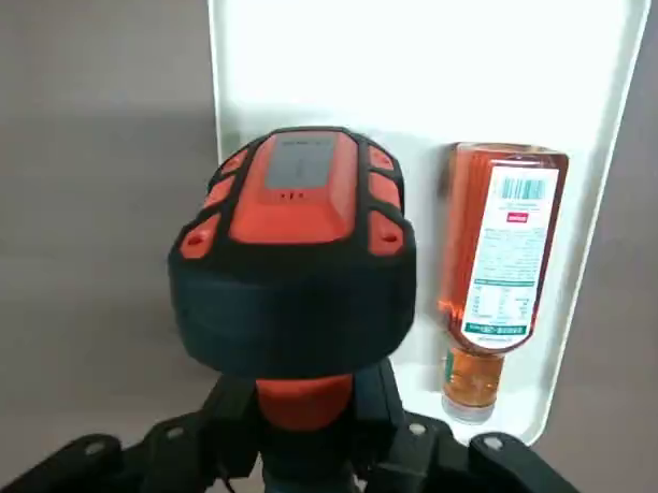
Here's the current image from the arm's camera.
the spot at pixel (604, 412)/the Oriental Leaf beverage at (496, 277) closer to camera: Oriental Leaf beverage at (496, 277)
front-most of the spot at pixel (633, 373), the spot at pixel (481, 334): spot at pixel (481, 334)
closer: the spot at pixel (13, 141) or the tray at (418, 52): tray at (418, 52)
